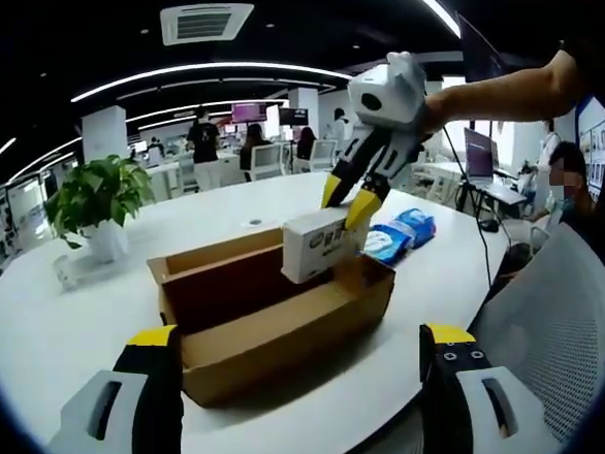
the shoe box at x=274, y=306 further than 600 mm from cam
no
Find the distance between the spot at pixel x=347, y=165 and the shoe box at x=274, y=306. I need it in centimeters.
approx 24.1 cm
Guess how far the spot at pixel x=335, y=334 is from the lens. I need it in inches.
I'd say 9.2 in.
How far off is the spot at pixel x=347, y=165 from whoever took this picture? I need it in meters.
It's roughly 0.242 m from the lens.
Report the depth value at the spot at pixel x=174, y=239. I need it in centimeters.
Roughly 57.1 cm from the viewpoint.
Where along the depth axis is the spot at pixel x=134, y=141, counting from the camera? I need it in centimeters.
The spot at pixel x=134, y=141 sits about 461.3 cm away.
